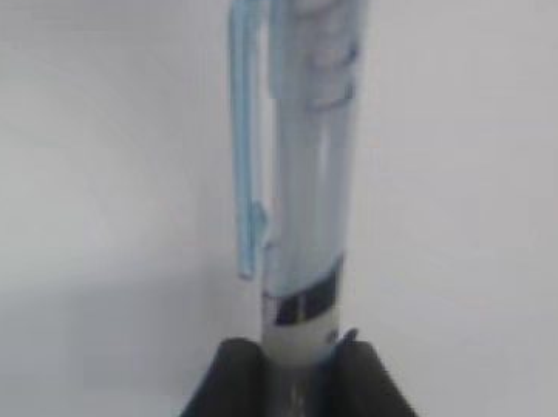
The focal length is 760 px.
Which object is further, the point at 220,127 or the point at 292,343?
the point at 220,127

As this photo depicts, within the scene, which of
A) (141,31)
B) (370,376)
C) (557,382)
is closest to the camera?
(370,376)

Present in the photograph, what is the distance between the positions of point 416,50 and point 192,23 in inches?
1.97

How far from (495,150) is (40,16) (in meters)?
0.105

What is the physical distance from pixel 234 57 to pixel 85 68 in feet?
0.104

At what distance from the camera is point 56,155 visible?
0.166 meters

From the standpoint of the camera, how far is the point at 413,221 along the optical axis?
17.6 centimetres

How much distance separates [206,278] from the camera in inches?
6.82

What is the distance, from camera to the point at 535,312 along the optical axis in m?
0.182

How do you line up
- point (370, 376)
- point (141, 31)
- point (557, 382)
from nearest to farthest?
point (370, 376)
point (141, 31)
point (557, 382)

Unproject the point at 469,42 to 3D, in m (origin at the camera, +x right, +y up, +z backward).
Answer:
(0.043, 0.037, -0.170)

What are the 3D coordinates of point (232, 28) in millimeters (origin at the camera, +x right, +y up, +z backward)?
(-10, 39, -162)

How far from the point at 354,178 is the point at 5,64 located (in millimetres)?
80

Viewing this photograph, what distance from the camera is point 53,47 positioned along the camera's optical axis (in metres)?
0.162

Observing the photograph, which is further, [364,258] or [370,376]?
[364,258]

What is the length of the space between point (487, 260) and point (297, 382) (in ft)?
0.272

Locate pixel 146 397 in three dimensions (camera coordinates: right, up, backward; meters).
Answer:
(-0.031, -0.043, -0.176)

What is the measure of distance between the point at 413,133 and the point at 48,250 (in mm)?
86

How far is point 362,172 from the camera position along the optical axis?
17.3 centimetres

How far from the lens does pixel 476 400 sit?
0.184 meters

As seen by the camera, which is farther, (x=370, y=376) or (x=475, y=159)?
(x=475, y=159)

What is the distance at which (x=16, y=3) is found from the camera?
0.159 metres

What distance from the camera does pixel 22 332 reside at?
171 millimetres
